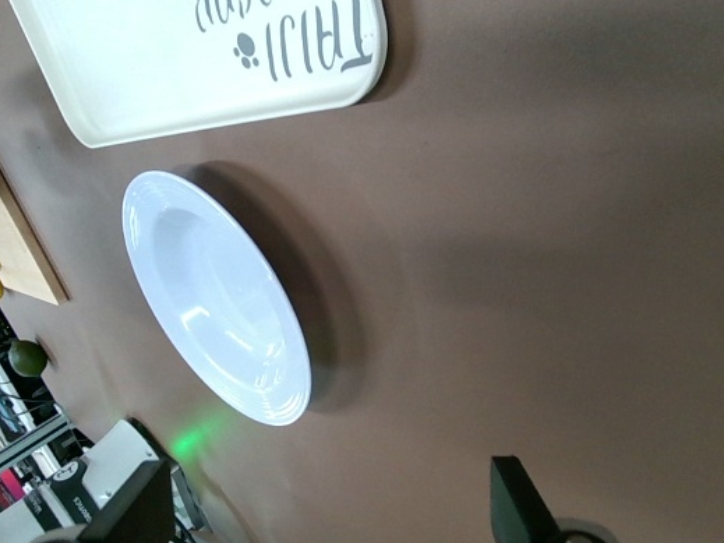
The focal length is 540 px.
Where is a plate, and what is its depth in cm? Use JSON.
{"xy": [218, 300], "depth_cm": 45.5}
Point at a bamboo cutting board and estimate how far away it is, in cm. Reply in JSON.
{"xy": [28, 274], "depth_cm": 84.9}
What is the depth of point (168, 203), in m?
0.39
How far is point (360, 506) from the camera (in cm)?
47.7
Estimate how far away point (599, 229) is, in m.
0.22
